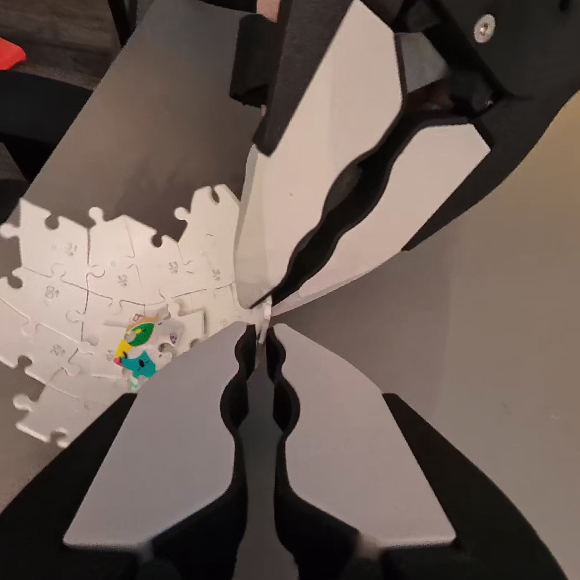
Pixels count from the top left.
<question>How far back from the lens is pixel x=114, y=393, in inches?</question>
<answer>6.2in</answer>
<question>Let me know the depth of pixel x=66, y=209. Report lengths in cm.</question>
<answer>22.8cm</answer>
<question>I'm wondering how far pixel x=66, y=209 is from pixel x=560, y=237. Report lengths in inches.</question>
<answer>10.7in</answer>
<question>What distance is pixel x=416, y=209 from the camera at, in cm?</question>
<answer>14.4cm</answer>
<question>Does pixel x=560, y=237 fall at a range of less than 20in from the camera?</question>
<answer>yep</answer>
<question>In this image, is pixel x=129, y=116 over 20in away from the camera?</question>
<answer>nope</answer>
